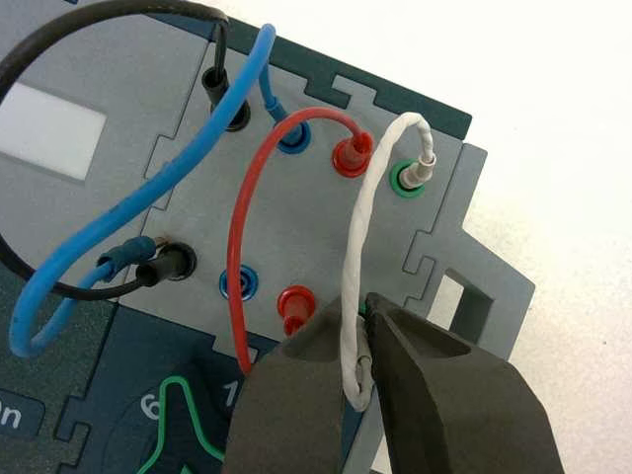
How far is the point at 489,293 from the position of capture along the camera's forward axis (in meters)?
0.157

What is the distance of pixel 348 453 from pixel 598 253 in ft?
0.654

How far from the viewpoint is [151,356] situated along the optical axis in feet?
0.503

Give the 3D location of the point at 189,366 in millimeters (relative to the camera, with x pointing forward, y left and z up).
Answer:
(149, 44, -46)

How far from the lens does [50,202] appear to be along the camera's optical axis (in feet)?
0.490

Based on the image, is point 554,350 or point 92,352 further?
point 554,350

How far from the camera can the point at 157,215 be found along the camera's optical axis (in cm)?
15.1

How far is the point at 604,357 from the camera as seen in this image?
0.828ft

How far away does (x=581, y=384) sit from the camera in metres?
0.252

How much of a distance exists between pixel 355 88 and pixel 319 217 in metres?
0.049

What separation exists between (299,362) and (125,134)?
109mm

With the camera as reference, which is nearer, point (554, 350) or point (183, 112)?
point (183, 112)

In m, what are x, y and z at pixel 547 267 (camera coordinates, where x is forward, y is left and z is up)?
(0.249, -0.141, -0.018)

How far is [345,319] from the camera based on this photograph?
0.110m

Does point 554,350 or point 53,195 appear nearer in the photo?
point 53,195

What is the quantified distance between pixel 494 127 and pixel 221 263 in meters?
0.182

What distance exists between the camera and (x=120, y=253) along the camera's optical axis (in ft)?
0.379

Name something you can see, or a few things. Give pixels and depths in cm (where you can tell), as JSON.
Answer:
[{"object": "white wire", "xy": [355, 259]}, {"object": "green socket", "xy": [409, 180], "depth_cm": 14.5}]
